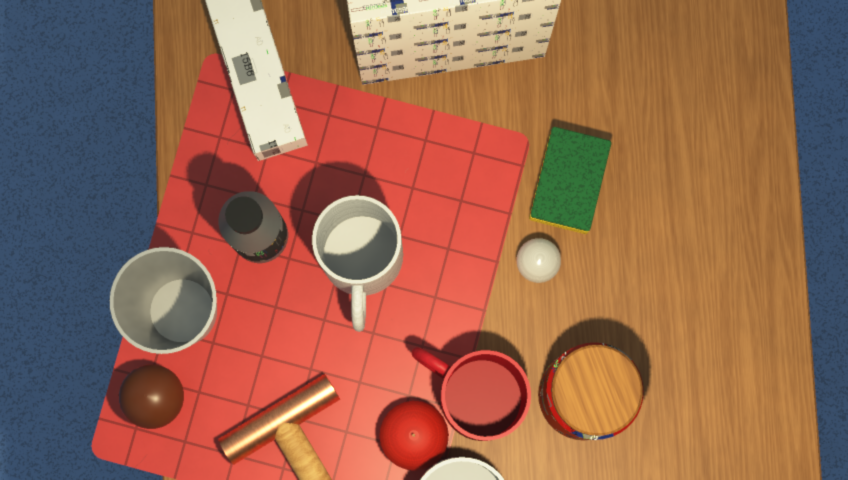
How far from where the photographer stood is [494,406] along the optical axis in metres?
1.42

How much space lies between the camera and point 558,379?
1297 mm

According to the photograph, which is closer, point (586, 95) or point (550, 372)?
point (550, 372)

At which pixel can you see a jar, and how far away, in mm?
(591, 392), 1295 mm

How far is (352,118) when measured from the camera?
4.784 ft

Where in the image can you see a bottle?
(253, 227)

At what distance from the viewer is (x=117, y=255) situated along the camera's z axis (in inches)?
91.73

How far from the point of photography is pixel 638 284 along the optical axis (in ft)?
4.72

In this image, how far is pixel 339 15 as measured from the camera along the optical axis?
147.1cm

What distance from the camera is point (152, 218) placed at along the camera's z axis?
92.00 inches

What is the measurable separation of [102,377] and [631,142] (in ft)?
3.65

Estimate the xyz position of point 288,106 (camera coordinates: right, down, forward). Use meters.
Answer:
(-0.121, -0.119, 1.421)

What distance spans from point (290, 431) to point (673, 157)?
426 millimetres

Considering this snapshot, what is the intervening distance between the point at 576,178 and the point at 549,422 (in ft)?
0.72

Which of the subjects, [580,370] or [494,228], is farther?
[494,228]

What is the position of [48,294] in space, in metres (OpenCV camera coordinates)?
(-0.549, 0.080, 2.323)

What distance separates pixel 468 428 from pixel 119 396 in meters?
0.31

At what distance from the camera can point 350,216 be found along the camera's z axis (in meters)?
1.43

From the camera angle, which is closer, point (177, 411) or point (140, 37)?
point (177, 411)
